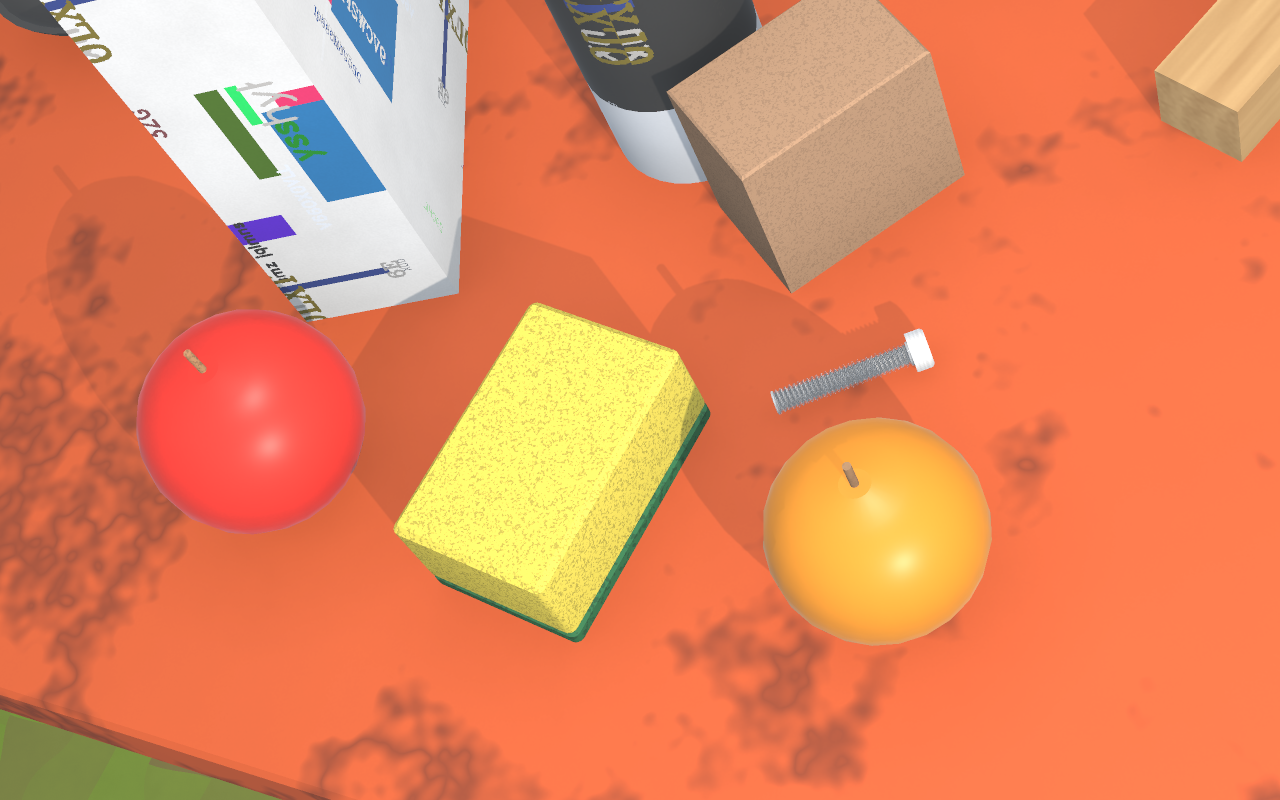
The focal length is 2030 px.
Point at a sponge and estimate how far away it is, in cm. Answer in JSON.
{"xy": [555, 470], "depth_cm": 59.4}
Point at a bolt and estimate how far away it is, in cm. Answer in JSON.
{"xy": [857, 372], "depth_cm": 61.5}
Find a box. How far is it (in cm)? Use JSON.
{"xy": [819, 132], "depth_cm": 59.7}
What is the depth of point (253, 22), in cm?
56.8
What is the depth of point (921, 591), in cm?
53.7
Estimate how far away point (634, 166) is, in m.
0.691
